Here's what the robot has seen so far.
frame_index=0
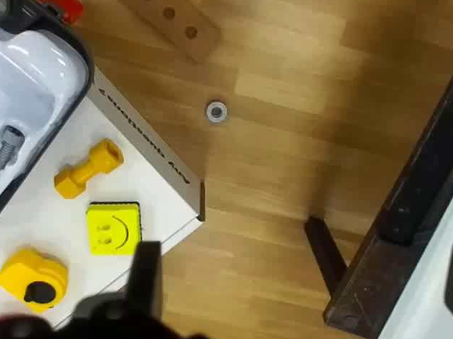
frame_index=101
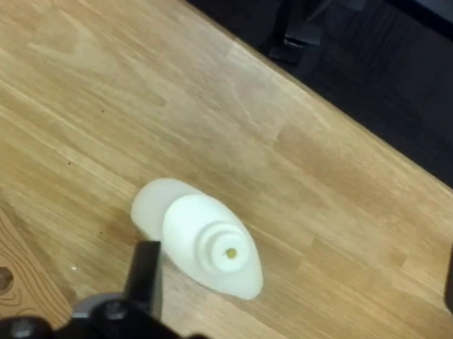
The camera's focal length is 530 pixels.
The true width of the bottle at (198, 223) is 2.9 cm.
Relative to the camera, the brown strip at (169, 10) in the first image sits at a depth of 56.7 cm.
